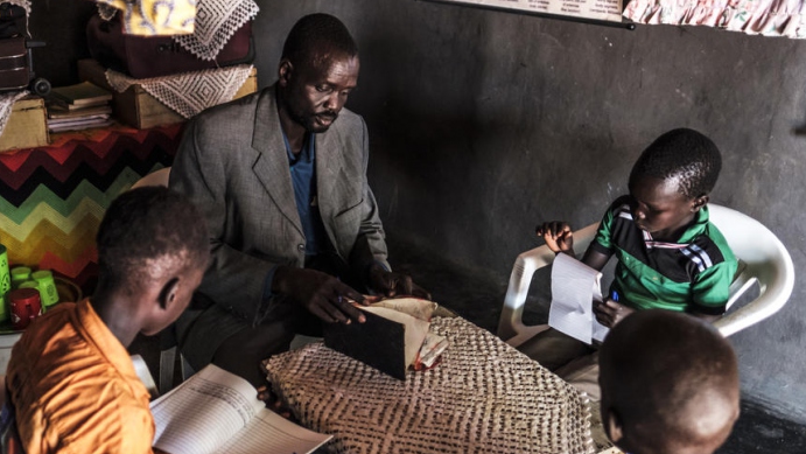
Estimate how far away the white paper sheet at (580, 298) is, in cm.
224.6
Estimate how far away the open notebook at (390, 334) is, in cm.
191.7
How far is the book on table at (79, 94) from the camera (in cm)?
365.2
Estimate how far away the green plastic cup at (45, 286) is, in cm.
319.5
